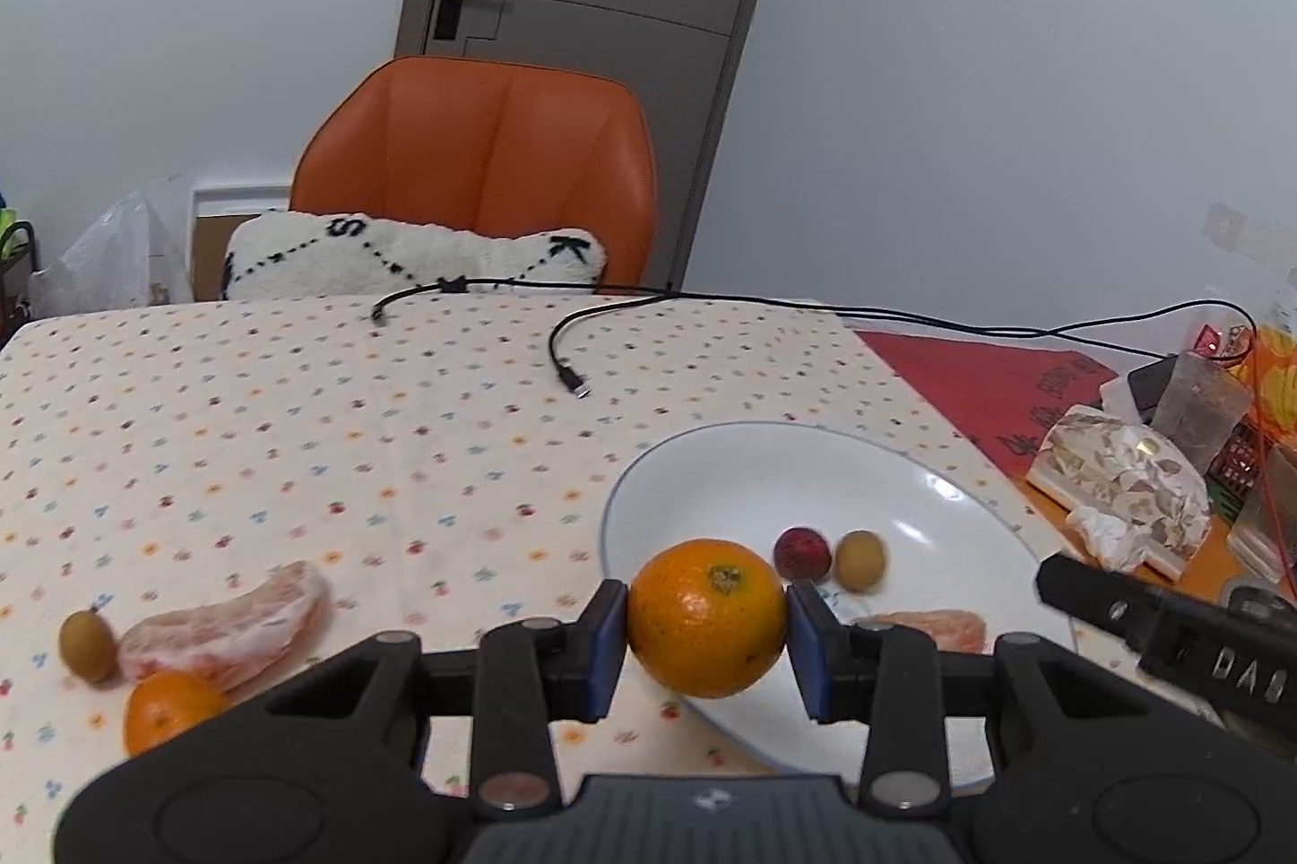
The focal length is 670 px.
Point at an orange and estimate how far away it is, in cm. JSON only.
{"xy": [704, 609], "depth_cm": 13.4}
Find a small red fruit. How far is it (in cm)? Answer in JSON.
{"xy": [804, 557], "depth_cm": 27.9}
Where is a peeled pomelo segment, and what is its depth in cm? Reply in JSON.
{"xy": [226, 642], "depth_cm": 16.5}
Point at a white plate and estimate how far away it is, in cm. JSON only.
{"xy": [744, 479], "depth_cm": 31.4}
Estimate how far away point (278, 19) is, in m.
1.03
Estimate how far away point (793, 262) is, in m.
1.44
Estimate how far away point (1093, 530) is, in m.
0.38
